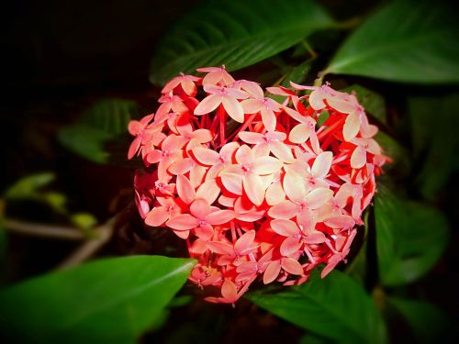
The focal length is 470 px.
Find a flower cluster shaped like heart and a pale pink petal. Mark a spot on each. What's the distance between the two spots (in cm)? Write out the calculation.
Flower cluster shaped like heart: pixel (256, 177), depth: about 18.5 cm
Pale pink petal: pixel (253, 188), depth: about 18.3 cm
Difference in the image plane: about 0.4 cm
Depth difference = 18.5 - 18.3 = 0.2 cm
Distance = sqrt(difference in the image plane^2 + depth difference^2) = sqrt(0.4^2 + 0.2^2) = 0.4 cm
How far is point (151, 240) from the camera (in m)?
0.239
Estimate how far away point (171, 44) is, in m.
0.260
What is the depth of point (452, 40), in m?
0.237
